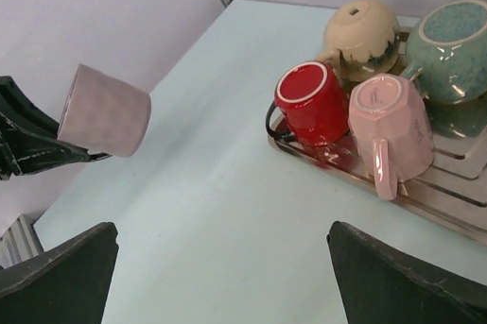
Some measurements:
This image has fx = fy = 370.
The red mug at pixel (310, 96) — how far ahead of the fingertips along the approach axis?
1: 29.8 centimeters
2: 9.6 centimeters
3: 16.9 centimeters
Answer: 1
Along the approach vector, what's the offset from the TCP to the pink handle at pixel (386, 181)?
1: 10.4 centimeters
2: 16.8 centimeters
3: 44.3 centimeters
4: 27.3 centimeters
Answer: 2
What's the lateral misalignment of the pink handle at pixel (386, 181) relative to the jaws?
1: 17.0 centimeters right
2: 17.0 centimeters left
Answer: 1
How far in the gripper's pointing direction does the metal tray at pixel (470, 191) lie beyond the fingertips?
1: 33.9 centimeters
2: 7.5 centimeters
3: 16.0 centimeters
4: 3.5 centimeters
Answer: 3
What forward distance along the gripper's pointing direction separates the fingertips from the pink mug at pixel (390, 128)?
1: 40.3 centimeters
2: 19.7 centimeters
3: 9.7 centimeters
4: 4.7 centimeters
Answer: 2
